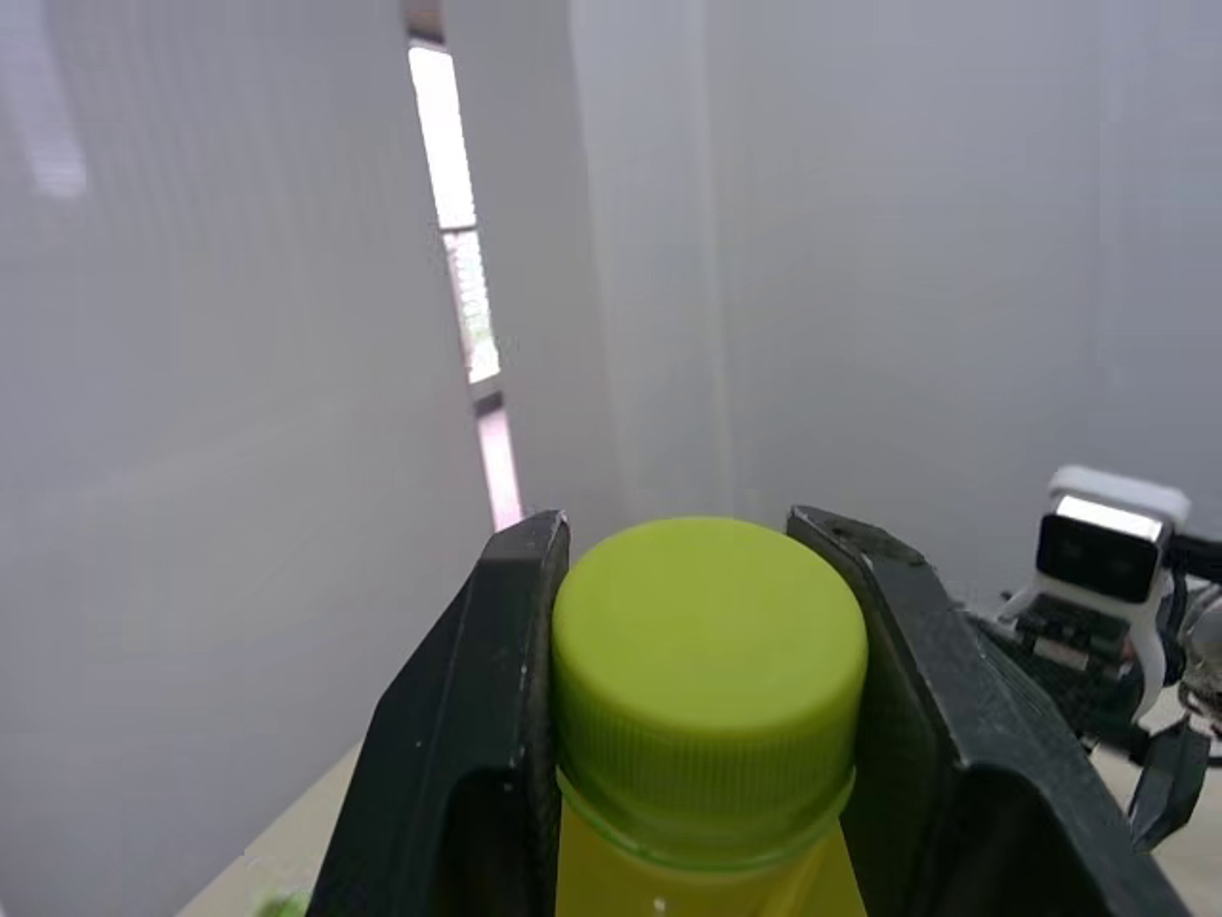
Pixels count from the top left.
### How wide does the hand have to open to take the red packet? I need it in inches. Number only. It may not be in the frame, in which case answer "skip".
skip

